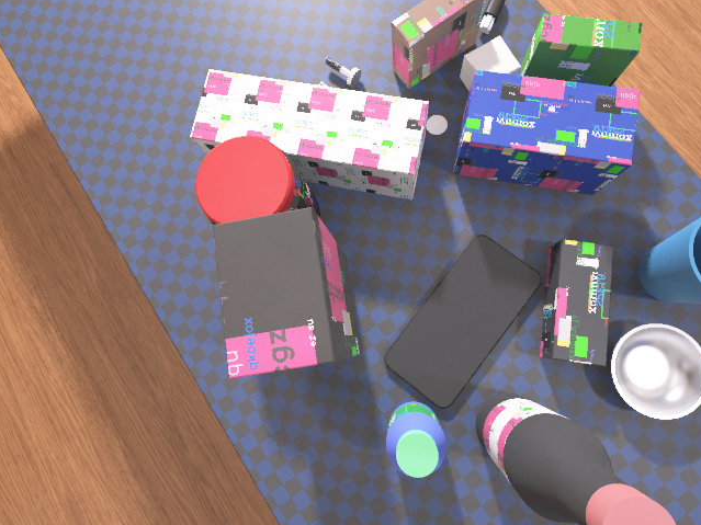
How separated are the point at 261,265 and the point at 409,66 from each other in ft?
0.890

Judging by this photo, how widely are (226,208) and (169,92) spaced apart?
0.777ft

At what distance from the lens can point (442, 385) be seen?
0.408m

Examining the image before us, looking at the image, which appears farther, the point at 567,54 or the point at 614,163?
the point at 567,54

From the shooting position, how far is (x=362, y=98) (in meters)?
0.398

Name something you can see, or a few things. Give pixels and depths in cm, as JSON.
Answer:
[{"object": "coin", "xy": [437, 125], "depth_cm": 45.8}, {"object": "box", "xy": [438, 29], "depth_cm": 40.5}, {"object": "bottle", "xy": [415, 440], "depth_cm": 31.7}]

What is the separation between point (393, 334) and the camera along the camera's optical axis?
42.9 centimetres

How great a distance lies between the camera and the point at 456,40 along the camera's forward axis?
17.38 inches

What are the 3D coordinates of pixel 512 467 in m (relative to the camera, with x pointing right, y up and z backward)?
(0.100, -0.126, -0.270)

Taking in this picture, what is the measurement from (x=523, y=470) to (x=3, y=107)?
6.175ft

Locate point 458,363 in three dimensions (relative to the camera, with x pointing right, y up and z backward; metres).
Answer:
(0.100, -0.094, -0.410)

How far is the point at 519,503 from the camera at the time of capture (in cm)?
39.1

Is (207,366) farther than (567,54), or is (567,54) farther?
(207,366)

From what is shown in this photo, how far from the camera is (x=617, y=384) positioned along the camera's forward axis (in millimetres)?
375

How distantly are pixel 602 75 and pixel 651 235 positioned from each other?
15.8 cm

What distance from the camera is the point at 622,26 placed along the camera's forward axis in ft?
1.234

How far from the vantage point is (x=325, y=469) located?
1.364 feet

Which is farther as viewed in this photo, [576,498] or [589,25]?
[589,25]
